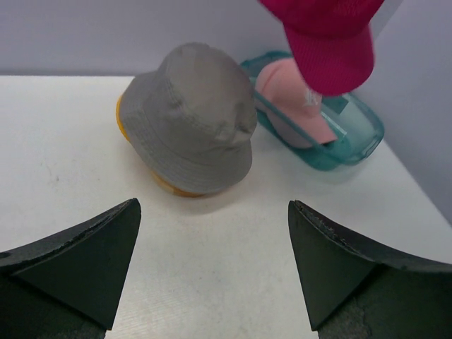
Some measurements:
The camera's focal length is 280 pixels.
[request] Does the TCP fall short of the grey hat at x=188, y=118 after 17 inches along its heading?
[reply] no
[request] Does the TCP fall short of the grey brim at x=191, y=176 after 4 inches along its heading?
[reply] yes
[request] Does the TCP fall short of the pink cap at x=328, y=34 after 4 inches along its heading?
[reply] yes
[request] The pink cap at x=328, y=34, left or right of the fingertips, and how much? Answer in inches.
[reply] 4 to the right
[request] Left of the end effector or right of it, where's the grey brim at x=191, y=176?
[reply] left
